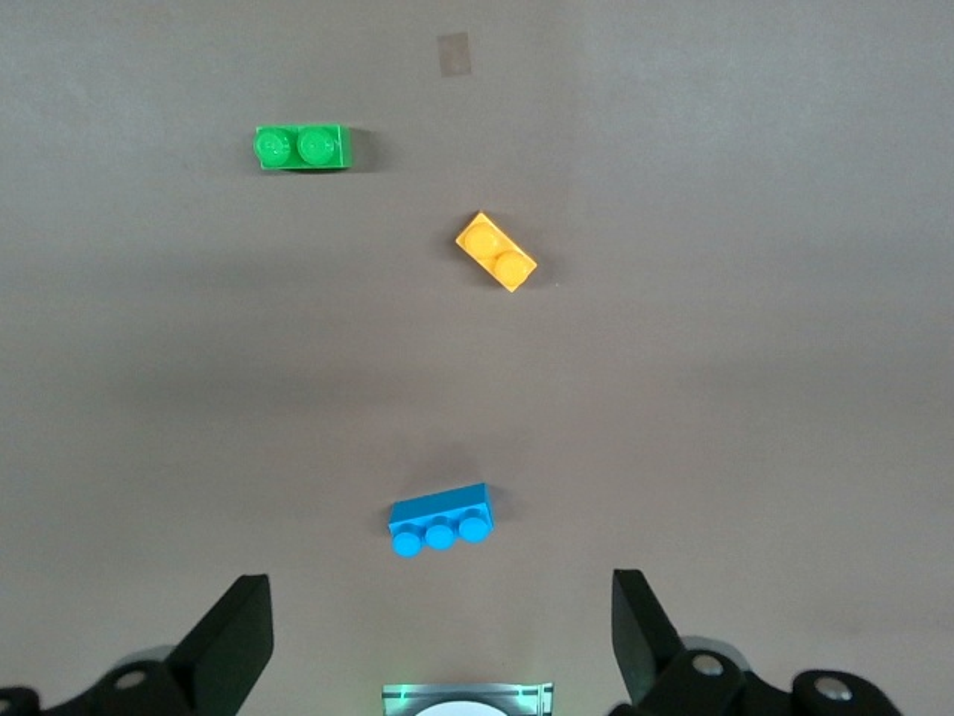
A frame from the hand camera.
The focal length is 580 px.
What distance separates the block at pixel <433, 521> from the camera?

53.4 centimeters

